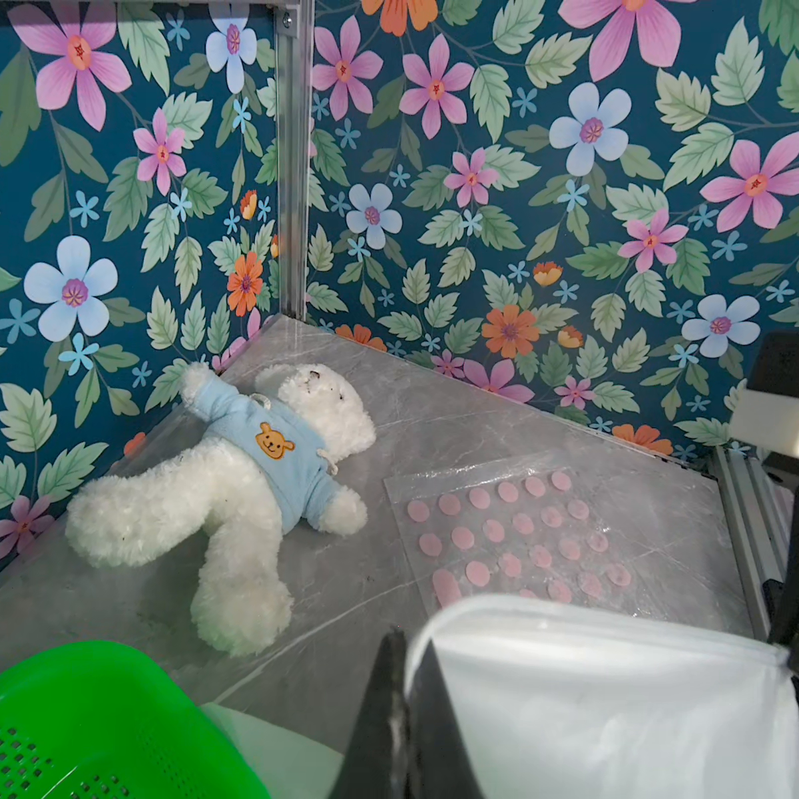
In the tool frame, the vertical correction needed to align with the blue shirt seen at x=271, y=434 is 140 millimetres down.
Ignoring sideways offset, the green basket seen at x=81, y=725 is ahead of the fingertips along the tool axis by 114 millimetres.
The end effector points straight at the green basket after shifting 224 millimetres to the left and 232 millimetres down.
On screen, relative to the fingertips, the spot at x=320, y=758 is lower.
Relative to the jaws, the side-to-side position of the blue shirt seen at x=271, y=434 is 140 millimetres to the left.
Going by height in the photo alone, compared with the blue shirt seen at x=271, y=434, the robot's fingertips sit lower.
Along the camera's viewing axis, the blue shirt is 445 millimetres out.
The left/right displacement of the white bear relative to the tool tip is 151 millimetres to the left.
